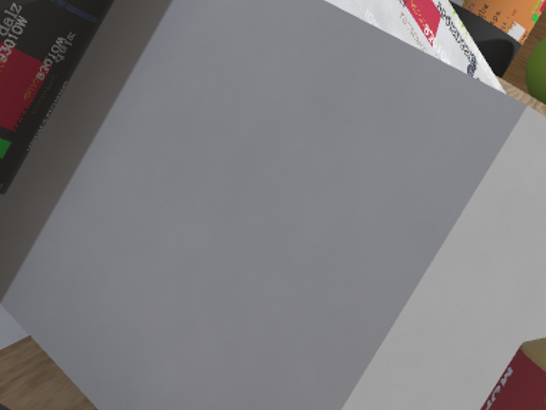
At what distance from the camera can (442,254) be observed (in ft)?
1.538

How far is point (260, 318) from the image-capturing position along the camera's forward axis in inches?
20.06

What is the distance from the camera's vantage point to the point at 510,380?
0.332 m

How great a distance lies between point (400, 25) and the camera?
85.9cm

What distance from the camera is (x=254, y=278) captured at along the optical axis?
20.38 inches

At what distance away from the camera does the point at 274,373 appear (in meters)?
0.497

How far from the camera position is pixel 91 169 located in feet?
1.970

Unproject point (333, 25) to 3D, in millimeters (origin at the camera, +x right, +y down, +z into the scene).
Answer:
(21, -63, 532)

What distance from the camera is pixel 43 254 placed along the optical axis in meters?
0.604

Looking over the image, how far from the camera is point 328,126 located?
20.36 inches
